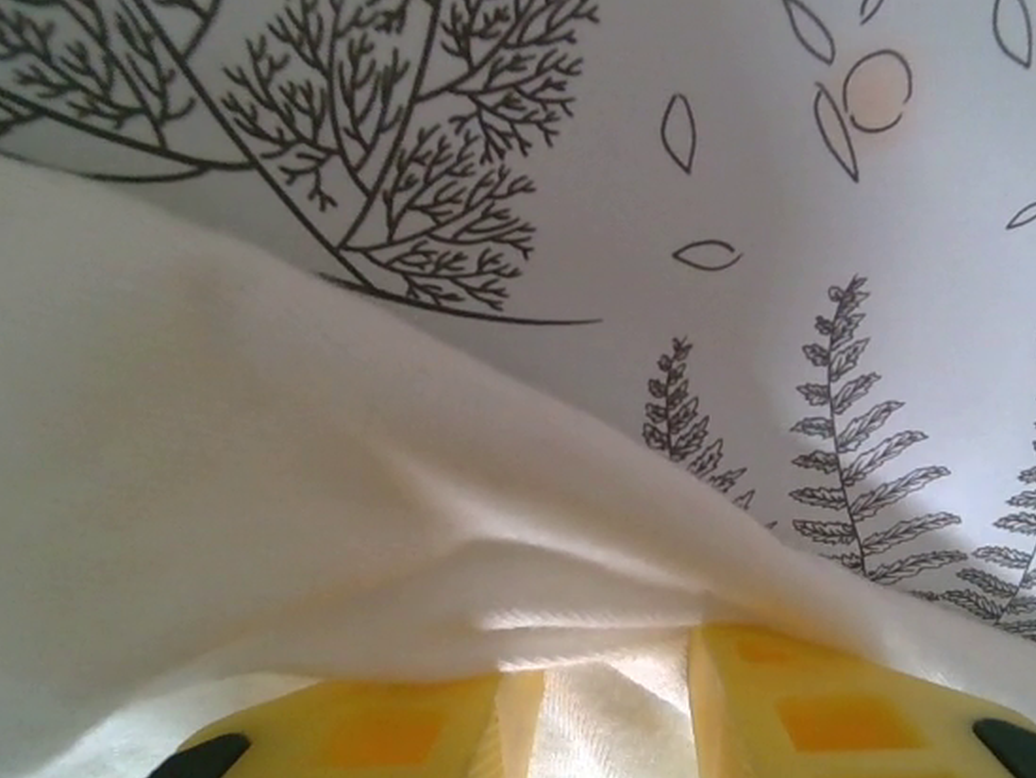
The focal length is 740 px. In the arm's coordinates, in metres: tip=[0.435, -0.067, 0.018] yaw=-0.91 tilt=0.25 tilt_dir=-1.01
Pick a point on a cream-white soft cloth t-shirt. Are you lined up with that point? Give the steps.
Cream-white soft cloth t-shirt: at (268, 491)
Spot straight below the gripper: (609, 648)
Offset right in the image ≈ -0.035 m
Offset up in the image ≈ 0.032 m
Image right, in the arm's axes = (cos(yaw), sin(yaw)) = (cos(-0.91), sin(-0.91)) = (0.614, -0.790)
Image up, in the arm's axes = (-sin(yaw), cos(yaw)) = (0.790, 0.614)
Move = offset right · image right + offset up · image up = -0.035 · (0.614, -0.790) + 0.032 · (0.790, 0.614) = (0.004, 0.047) m
Target = tip + move = (0.435, -0.067) + (0.004, 0.047) = (0.439, -0.020) m
Length of the move = √(0.004² + 0.047²) = 0.047 m
Lined up (within 0.02 m)? 0.047 ≥ 0.02, so no
